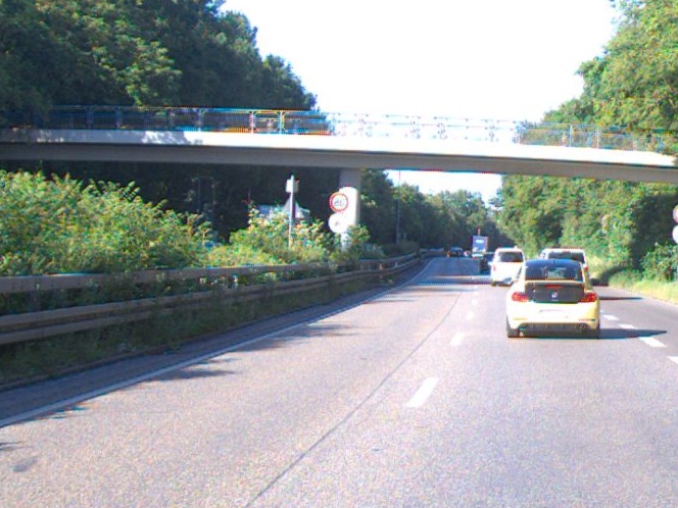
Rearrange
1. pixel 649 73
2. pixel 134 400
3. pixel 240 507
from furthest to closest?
pixel 649 73
pixel 134 400
pixel 240 507

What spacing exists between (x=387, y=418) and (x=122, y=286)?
32.1 feet

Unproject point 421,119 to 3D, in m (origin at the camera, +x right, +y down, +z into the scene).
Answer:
(3.71, -5.76, 74.75)

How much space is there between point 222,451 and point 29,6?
6101 cm

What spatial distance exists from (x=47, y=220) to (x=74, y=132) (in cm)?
5689

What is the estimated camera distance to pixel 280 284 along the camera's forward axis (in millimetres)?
40147

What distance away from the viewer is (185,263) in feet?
105

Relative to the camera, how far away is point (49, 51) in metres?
75.8

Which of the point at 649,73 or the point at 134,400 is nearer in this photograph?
the point at 134,400

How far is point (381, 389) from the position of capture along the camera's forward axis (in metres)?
19.9

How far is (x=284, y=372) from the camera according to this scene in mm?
22619

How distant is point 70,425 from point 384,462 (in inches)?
155

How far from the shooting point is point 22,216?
25.9 meters

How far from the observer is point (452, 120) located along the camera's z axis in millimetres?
74571

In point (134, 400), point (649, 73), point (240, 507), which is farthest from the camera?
point (649, 73)

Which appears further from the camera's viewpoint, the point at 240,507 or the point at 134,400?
the point at 134,400

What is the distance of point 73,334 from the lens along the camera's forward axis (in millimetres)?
22426

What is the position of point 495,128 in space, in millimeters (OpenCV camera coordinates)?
(7050, -5468, 74659)

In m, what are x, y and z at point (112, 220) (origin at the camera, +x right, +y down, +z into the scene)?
(-3.74, -0.54, 28.65)

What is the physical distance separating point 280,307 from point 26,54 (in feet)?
114

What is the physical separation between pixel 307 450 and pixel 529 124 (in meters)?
61.8

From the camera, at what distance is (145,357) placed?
25.5 metres

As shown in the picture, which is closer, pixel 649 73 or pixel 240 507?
pixel 240 507
